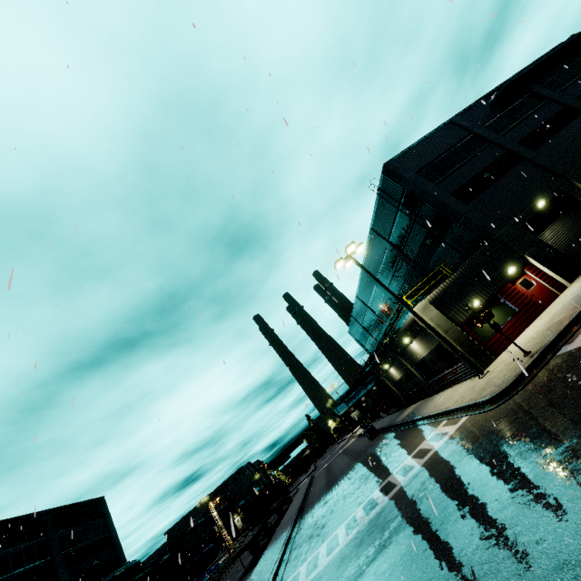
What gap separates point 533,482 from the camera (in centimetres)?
555

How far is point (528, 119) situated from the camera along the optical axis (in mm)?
24672

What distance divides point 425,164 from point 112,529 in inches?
1971

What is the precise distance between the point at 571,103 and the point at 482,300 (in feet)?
71.3

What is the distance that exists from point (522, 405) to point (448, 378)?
38.8ft

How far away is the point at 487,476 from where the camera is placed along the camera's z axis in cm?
704

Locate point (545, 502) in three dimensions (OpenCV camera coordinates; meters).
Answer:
(4.29, 3.57, 4.89)

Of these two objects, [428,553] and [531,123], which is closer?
[428,553]

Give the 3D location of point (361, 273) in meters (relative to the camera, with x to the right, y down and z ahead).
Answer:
(9.58, -2.26, 39.06)

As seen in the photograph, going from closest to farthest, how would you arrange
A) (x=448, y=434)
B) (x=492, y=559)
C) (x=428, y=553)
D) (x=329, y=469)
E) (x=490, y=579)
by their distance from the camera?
(x=490, y=579) < (x=492, y=559) < (x=428, y=553) < (x=448, y=434) < (x=329, y=469)

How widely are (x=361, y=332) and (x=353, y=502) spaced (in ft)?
131

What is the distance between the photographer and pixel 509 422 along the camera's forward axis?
859 centimetres

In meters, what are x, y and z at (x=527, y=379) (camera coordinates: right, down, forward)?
(8.31, 3.13, 10.16)

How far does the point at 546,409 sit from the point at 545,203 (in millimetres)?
19523

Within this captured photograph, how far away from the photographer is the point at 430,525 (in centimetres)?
715

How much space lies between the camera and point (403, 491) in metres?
10.6

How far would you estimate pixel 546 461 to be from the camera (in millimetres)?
5758

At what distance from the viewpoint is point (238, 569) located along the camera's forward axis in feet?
92.5

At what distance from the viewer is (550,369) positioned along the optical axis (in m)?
9.57

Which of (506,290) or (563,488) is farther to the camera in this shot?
(506,290)

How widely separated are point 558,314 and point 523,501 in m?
12.0

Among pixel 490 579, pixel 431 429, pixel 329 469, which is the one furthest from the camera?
pixel 329 469

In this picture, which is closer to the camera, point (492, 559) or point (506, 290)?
point (492, 559)
